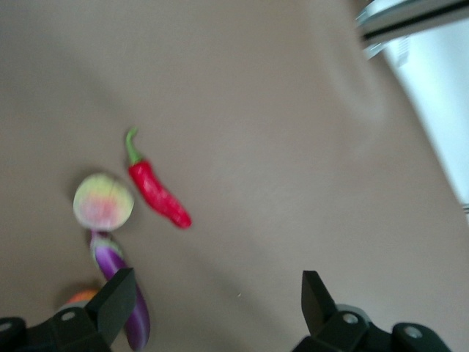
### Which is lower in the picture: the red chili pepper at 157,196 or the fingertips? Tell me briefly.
The fingertips are lower in the picture.

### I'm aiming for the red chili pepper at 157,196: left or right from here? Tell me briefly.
Left, as far as I can tell.

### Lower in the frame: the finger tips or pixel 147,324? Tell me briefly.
Pixel 147,324 is lower in the frame.

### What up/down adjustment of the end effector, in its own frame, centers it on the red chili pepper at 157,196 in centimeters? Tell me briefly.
Roughly 1.5 centimetres up.

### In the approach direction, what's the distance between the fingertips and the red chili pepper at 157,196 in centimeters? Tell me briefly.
Still 25.5 centimetres.

